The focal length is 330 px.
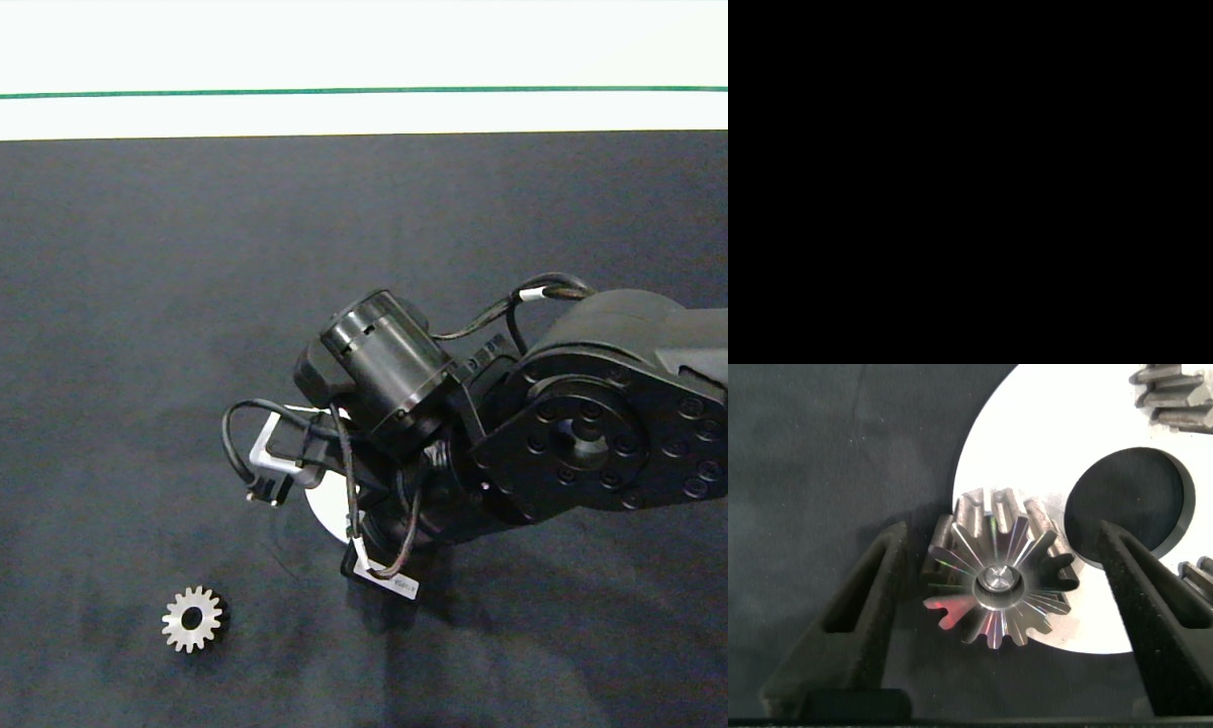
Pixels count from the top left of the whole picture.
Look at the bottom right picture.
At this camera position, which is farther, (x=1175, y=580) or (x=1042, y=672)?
(x=1042, y=672)

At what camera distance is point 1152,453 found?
0.416 ft

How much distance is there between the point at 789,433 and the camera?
0.126m

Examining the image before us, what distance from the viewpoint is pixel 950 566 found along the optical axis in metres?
0.104

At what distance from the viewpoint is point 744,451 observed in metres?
0.129

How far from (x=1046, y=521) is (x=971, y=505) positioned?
0.091ft

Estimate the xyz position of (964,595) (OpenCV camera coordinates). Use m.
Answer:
(-0.002, 0.016, 0.108)

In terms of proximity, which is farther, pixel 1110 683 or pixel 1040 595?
pixel 1110 683

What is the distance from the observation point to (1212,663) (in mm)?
68

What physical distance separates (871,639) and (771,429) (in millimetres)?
97

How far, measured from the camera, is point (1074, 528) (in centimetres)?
13.9

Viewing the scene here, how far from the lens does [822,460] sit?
13.0 cm

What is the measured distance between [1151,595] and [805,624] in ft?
0.494

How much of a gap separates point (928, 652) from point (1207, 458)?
0.148m

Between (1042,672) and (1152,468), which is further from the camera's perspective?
(1042,672)

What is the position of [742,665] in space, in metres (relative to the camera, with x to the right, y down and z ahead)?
(-0.119, 0.062, 0.170)

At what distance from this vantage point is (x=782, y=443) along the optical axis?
127mm

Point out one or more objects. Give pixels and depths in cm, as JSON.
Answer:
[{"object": "larger gear", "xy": [994, 582], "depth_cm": 11.2}, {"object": "dark mat", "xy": [765, 455], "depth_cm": 12.9}, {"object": "white round plate", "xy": [1028, 445], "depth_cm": 12.1}]
